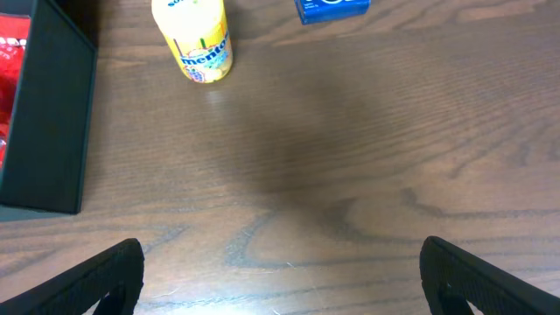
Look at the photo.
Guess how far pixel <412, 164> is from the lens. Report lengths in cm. 28.0 centimetres.
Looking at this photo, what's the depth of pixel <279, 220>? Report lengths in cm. 26.1 centimetres.
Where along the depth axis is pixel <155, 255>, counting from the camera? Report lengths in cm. 25.0 centimetres.
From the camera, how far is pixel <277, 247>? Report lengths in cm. 25.5 centimetres.
